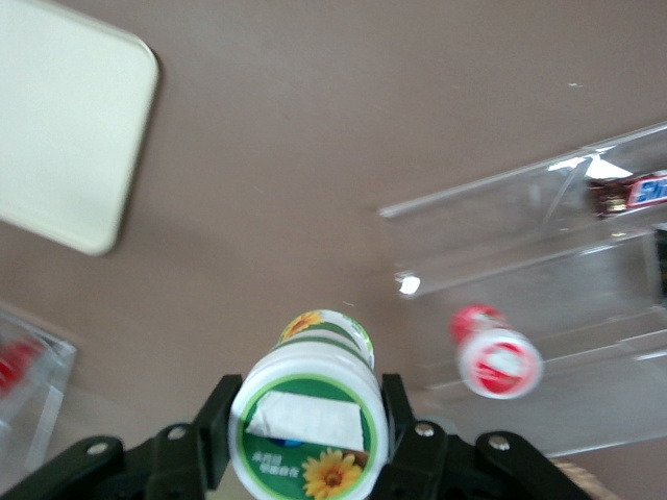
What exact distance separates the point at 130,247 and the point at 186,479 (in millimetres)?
492

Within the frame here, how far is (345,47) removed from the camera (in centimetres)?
44.1

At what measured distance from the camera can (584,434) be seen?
44.5cm

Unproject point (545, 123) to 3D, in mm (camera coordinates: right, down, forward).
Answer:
(226, -139, 435)

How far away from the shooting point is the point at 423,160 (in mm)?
456

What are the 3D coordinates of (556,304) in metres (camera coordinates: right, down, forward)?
(0.255, 0.063, 0.468)

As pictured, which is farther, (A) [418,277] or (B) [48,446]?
(B) [48,446]

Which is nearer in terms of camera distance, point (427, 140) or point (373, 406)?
point (373, 406)

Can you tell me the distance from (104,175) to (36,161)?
91mm

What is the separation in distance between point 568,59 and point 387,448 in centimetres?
45.6

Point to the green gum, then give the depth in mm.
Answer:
[311, 421], 131 mm

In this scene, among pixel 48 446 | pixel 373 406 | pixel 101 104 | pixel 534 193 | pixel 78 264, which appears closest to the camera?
pixel 373 406

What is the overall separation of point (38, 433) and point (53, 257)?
26.9cm

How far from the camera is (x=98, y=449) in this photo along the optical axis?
3.84 inches

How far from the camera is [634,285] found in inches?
17.79

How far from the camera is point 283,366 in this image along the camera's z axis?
0.13 metres

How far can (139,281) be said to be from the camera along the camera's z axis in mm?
519

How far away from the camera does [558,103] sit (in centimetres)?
43.0
